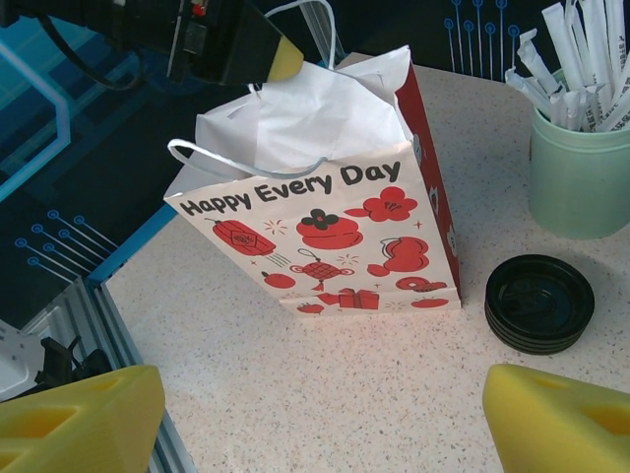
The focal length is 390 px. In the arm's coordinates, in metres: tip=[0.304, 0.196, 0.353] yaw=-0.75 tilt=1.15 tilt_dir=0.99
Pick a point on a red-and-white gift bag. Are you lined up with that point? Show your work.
Red-and-white gift bag: at (346, 232)
Going straight down, the gripper lands: below the image
Offset right in the image ≈ -0.037 m
Offset up in the image ≈ 0.179 m
Image right, in the arm's axes = (cos(yaw), sin(yaw)) = (cos(-0.75), sin(-0.75)) = (0.732, -0.682)
Image up, in the arm's axes = (-sin(yaw), cos(yaw)) = (0.682, 0.732)
Move = offset right · image right + offset up · image up = -0.037 · (0.732, -0.682) + 0.179 · (0.682, 0.732) = (0.095, 0.156) m
Target = tip + move = (0.304, 0.196) + (0.095, 0.156) = (0.399, 0.352) m
Distance to move = √(0.095² + 0.156²) = 0.183 m
Lined up (within 0.02 m)? 0.183 ≥ 0.02, so no
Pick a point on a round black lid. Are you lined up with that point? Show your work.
Round black lid: at (538, 298)
Going straight down, the gripper lands: below the image
Offset right in the image ≈ 0.112 m
Offset up in the image ≈ 0.154 m
Image right, in the arm's axes = (cos(yaw), sin(yaw)) = (cos(-0.75), sin(-0.75)) = (0.732, -0.682)
Image up, in the arm's axes = (-sin(yaw), cos(yaw)) = (0.682, 0.732)
Move = offset right · image right + offset up · image up = 0.112 · (0.732, -0.682) + 0.154 · (0.682, 0.732) = (0.187, 0.036) m
Target = tip + move = (0.304, 0.196) + (0.187, 0.036) = (0.491, 0.232) m
Distance to move = √(0.187² + 0.036²) = 0.190 m
Lined up (within 0.02 m)? 0.190 ≥ 0.02, so no
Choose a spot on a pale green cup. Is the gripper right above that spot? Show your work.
Pale green cup: at (578, 169)
Going straight down, the gripper lands: below the image
Offset right in the image ≈ 0.170 m
Offset up in the image ≈ 0.237 m
Image right, in the arm's axes = (cos(yaw), sin(yaw)) = (cos(-0.75), sin(-0.75)) = (0.732, -0.682)
Image up, in the arm's axes = (-sin(yaw), cos(yaw)) = (0.682, 0.732)
Move = offset right · image right + offset up · image up = 0.170 · (0.732, -0.682) + 0.237 · (0.682, 0.732) = (0.286, 0.058) m
Target = tip + move = (0.304, 0.196) + (0.286, 0.058) = (0.590, 0.254) m
Distance to move = √(0.286² + 0.058²) = 0.292 m
Lined up (within 0.02 m)? 0.292 ≥ 0.02, so no
